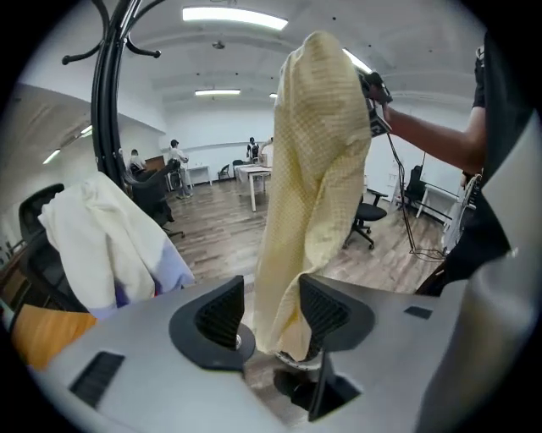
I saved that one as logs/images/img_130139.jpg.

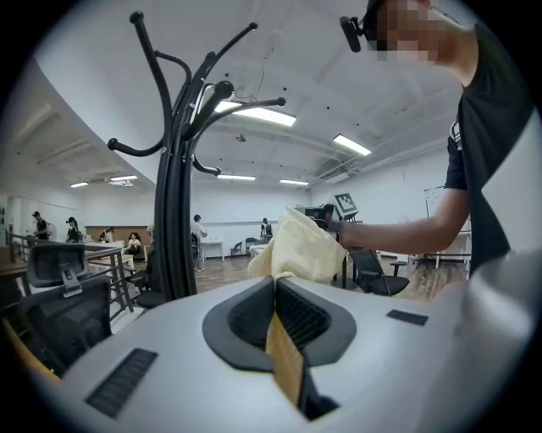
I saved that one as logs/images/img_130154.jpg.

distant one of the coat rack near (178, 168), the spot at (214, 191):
spot at (214, 191)
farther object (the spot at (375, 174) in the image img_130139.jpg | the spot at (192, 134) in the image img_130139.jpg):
spot at (192, 134) in the image img_130139.jpg
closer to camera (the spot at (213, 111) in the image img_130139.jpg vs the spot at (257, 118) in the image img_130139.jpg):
spot at (213, 111) in the image img_130139.jpg
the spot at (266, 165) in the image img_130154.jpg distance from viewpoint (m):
4.39
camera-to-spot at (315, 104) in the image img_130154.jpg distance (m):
2.06
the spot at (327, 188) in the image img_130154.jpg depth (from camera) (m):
5.24
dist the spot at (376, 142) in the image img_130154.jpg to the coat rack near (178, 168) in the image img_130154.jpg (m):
4.85
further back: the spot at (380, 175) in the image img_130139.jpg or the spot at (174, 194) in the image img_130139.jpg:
spot at (174, 194) in the image img_130139.jpg
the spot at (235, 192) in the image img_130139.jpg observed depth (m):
3.46
